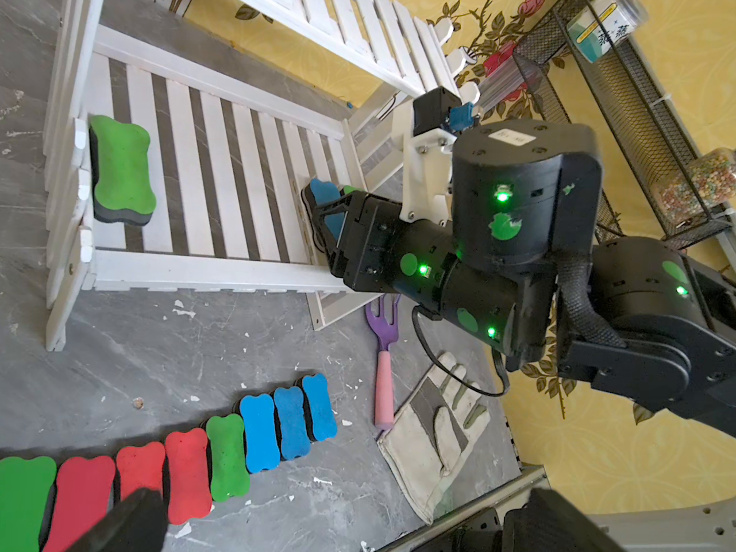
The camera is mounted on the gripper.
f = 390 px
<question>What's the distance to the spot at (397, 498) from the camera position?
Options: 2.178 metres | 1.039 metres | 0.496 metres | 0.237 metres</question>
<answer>0.496 metres</answer>
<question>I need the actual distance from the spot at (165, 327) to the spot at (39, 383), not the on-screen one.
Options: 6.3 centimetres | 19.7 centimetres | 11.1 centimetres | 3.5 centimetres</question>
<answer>11.1 centimetres</answer>
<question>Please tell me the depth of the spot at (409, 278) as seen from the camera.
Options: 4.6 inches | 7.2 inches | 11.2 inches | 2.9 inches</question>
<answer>11.2 inches</answer>
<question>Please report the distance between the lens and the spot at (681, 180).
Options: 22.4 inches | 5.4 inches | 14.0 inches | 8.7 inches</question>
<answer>22.4 inches</answer>
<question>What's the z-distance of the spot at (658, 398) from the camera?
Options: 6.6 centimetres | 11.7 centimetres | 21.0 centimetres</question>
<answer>21.0 centimetres</answer>
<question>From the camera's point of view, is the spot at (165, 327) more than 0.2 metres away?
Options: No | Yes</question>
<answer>Yes</answer>
